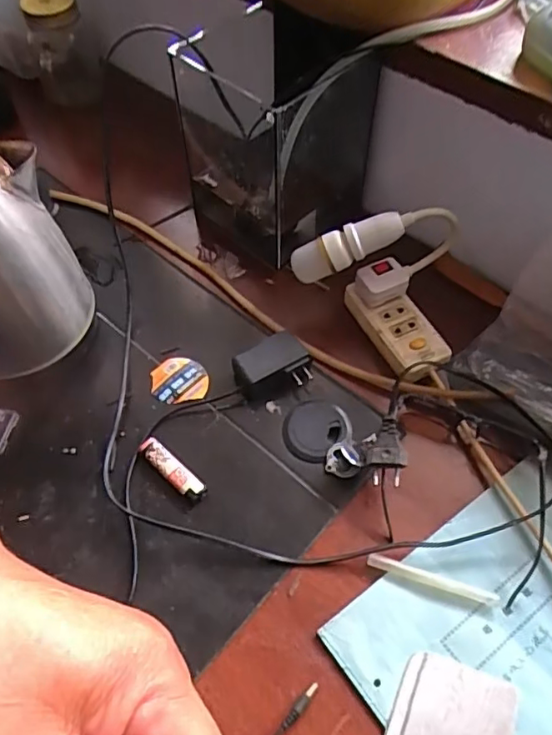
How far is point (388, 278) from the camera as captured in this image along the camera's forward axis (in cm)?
56.1

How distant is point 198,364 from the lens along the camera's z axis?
577 millimetres

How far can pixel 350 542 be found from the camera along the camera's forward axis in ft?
1.58

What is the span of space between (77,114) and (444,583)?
2.469ft

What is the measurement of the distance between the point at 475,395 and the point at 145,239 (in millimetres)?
407

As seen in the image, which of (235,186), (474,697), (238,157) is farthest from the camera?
(235,186)

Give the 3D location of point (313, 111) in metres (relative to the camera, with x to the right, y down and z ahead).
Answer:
(0.036, -0.241, 0.532)

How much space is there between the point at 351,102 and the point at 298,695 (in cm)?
52.7

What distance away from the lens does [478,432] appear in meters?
0.51

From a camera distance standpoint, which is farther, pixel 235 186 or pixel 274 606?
pixel 235 186

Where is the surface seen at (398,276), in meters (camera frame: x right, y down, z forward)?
(0.120, -0.089, 0.552)

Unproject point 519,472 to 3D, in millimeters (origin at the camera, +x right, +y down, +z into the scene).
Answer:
(221, 95, 512)

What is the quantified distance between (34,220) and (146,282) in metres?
0.19

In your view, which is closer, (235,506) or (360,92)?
(235,506)

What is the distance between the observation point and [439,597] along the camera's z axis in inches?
17.80

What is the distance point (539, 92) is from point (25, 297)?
0.48 m

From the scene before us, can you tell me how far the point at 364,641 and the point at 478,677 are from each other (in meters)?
0.09

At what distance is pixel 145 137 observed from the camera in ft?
2.55

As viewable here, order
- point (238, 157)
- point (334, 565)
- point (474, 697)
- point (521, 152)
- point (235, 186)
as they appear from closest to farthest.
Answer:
point (474, 697) < point (334, 565) < point (521, 152) < point (238, 157) < point (235, 186)

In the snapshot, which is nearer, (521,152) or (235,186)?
(521,152)

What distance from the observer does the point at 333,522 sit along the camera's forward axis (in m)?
0.49

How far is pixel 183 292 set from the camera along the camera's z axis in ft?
2.13

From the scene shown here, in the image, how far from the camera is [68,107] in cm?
79.5
